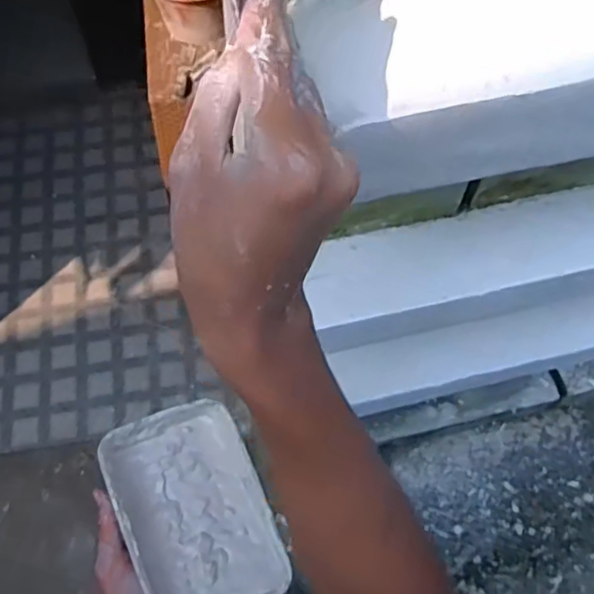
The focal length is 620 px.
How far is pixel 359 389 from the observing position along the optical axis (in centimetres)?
80.8

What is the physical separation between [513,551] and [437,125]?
1.46 m

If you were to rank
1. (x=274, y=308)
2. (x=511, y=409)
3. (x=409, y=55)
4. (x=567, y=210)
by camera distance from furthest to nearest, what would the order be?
(x=511, y=409)
(x=567, y=210)
(x=409, y=55)
(x=274, y=308)

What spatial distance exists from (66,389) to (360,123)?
1.56 metres

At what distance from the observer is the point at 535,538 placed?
155.4cm

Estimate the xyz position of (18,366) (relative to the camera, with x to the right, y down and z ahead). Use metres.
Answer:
(-0.777, 0.195, 1.695)

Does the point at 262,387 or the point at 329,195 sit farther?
the point at 262,387

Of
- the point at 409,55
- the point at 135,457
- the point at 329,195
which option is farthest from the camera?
the point at 135,457

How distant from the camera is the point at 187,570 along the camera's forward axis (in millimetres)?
503

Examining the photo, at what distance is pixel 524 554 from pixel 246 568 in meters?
1.25

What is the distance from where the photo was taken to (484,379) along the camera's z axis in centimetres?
88.1

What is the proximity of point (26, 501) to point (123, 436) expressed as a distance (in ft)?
3.95

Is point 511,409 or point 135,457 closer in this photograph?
point 135,457

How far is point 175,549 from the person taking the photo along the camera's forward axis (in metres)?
0.51

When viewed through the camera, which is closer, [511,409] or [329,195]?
[329,195]

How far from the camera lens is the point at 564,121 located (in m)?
0.37

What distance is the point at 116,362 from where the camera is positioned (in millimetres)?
1730

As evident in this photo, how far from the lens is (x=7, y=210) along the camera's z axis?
1954 millimetres

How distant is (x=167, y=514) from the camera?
51.4cm

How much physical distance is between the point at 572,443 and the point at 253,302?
1.61 m

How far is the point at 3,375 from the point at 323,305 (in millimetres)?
1399

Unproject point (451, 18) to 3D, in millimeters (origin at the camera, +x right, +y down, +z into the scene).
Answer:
(89, -160, 353)

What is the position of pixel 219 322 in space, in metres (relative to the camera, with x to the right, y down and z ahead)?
(-0.033, 0.011, 0.261)
